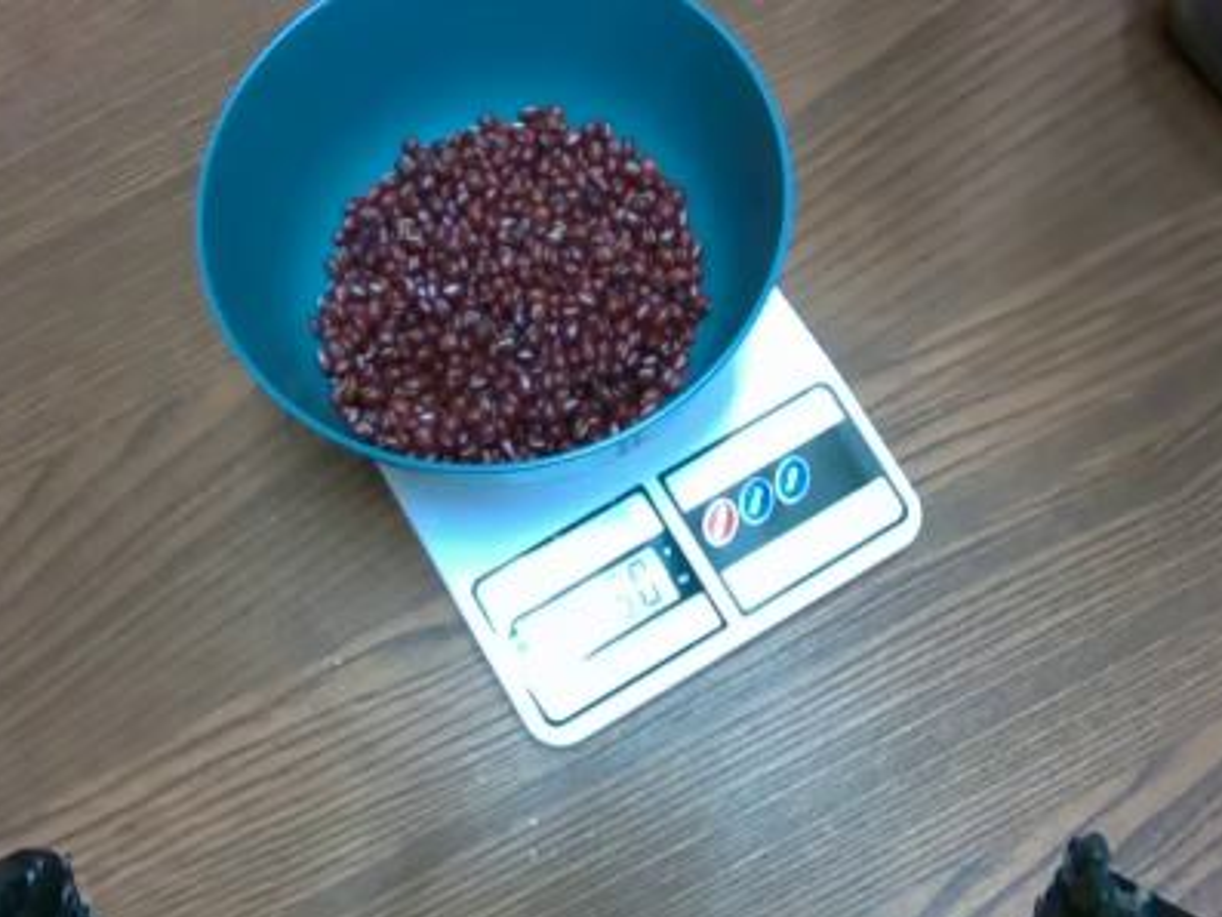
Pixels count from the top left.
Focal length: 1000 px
Query: Direction check: does moving the scale located at column 641, row 586 to the light-blue bowl located at column 266, row 186 mean going left or right in the image?
Result: left
Query: Does the red-brown beans located at column 503, row 278 measure narrower than 6cm? Return a boolean.
Result: false
Query: Which way along the image's horizontal axis does the red-brown beans located at column 503, row 278 need to go to meet the light-blue bowl located at column 266, row 186? Reply with left or right.
Result: left
